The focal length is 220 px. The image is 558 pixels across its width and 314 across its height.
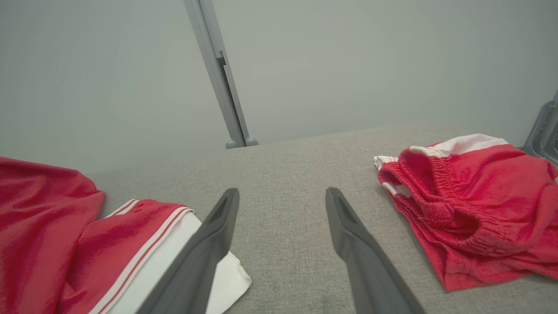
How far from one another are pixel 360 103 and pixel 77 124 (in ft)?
3.08

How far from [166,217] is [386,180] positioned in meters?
0.24

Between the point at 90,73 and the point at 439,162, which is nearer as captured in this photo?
the point at 439,162

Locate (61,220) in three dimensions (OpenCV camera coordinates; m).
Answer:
(-0.243, 0.051, 0.231)

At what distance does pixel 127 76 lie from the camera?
62.4 centimetres

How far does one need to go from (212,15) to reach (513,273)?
70.4cm

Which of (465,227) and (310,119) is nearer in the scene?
(465,227)

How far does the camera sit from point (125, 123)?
70.8 cm

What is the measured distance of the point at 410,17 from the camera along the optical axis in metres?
0.52

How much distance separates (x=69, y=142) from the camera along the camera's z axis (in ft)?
2.45

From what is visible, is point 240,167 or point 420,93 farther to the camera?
point 420,93

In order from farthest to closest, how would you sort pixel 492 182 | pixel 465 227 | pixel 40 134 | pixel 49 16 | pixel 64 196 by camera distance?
1. pixel 40 134
2. pixel 49 16
3. pixel 64 196
4. pixel 492 182
5. pixel 465 227

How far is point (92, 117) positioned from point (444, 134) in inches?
37.89

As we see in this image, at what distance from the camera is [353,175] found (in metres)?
0.27

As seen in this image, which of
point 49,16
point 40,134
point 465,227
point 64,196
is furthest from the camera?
point 40,134

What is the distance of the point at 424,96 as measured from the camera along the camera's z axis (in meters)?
0.63

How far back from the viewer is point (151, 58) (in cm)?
59.5

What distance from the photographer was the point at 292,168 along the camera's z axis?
0.998 feet

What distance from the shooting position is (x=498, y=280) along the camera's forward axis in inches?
5.57

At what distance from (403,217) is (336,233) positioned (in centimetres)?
15.0

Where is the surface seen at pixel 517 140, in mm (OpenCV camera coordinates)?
(822, -118, 699)

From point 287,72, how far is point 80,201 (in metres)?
0.55

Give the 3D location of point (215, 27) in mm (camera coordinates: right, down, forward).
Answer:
(-165, -384, 552)
